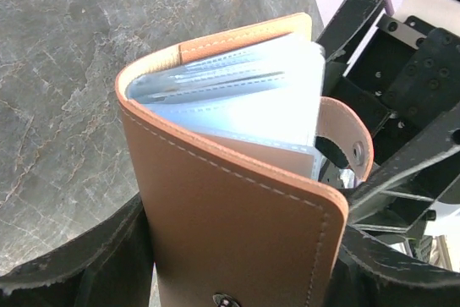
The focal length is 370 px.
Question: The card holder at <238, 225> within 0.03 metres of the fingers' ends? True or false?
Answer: False.

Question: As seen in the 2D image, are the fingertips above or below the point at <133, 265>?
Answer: Above.

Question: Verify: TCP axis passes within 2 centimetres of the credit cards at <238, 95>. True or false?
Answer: False.

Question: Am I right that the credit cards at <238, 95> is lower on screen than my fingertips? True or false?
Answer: False.

